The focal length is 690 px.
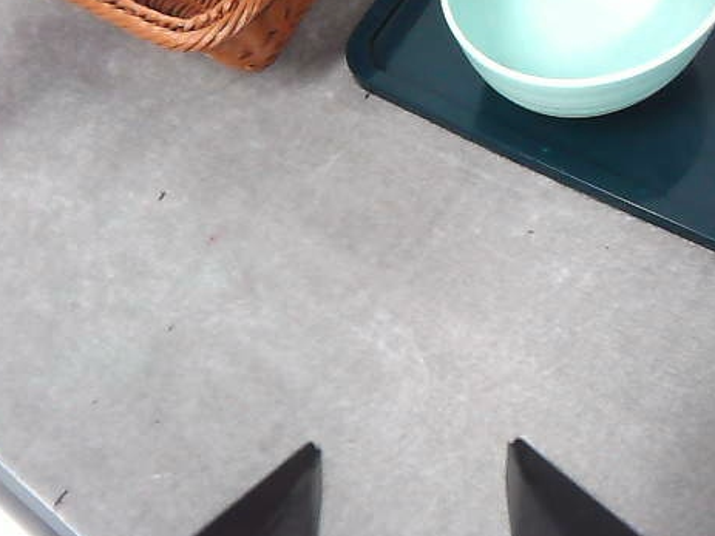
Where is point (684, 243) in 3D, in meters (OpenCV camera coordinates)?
(0.139, -0.011, 0.288)

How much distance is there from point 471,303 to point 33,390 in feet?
0.733

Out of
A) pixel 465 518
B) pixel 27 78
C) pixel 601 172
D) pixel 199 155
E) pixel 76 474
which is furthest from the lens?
pixel 27 78

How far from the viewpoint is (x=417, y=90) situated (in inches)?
14.00

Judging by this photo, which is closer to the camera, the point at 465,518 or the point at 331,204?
the point at 465,518

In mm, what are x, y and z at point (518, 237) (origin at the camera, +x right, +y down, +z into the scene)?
(73, -14, 313)

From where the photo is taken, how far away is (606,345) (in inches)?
11.09

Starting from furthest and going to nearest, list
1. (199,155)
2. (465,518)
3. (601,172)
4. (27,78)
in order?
1. (27,78)
2. (199,155)
3. (601,172)
4. (465,518)

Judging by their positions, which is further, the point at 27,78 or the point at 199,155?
the point at 27,78

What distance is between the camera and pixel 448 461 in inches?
11.16

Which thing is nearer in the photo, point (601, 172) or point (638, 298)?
point (638, 298)

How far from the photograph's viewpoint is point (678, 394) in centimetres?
26.6

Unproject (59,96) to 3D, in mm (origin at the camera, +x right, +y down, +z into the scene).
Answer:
(-176, -102, 436)

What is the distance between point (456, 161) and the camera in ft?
1.111

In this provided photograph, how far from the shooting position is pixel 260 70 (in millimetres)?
395

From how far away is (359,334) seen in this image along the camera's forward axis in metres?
0.317

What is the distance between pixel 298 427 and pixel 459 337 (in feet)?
0.268

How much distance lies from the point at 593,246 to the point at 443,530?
0.449ft

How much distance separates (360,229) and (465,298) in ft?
0.212

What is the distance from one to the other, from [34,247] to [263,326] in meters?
0.149

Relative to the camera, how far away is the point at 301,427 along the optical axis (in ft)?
1.013

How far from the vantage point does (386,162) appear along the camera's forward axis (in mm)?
350

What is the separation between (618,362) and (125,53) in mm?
334
